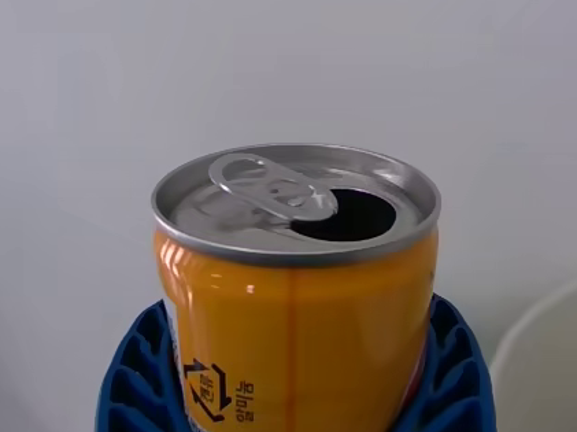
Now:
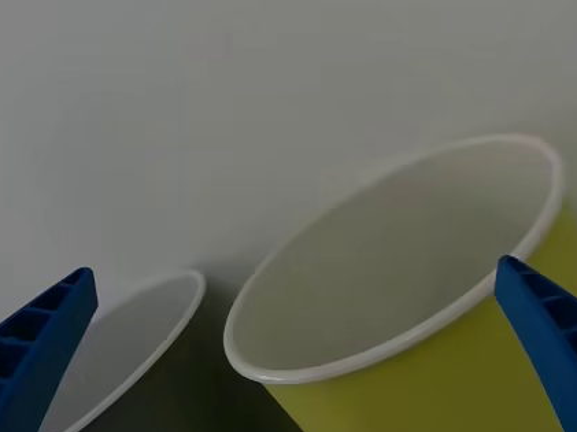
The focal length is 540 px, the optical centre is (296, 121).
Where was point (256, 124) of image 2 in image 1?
[504, 165]
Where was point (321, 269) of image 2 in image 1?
[565, 361]
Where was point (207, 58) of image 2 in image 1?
[464, 76]
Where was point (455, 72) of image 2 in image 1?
out of view
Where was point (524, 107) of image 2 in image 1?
out of view
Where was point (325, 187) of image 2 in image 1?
[571, 254]
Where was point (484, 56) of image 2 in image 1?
out of view
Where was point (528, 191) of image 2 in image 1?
out of view
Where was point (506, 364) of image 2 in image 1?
out of view
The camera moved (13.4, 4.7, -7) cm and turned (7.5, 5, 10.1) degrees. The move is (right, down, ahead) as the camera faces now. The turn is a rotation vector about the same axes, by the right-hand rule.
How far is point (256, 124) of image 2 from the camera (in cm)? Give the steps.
In image 1: (504, 165)
Lens distortion: small
With the camera's turn undone = (504, 165) rotated by (-7.5, -5, -10.1) degrees = (465, 202)
Parallax in x = 465 - 256 = 209 px
Pixels from centre = 465 - 296 = 169 px
Depth = (focal length * move right - pixels from centre * move ahead) / parallax = (540 * 13.4 - 169 * (-7)) / 209 = (7236 - (-1183)) / 209 = 8419 / 209 = 40.3 cm
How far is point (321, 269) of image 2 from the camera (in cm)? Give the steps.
In image 1: (565, 361)
Lens distortion: small
With the camera's turn undone = (565, 361) rotated by (-7.5, -5, -10.1) degrees = (567, 389)
Parallax in x = 567 - 321 = 246 px
Pixels from centre = 567 - 296 = 271 px
Depth = (focal length * move right - pixels from centre * move ahead) / parallax = (540 * 13.4 - 271 * (-7)) / 246 = (7236 - (-1897)) / 246 = 9133 / 246 = 37.1 cm
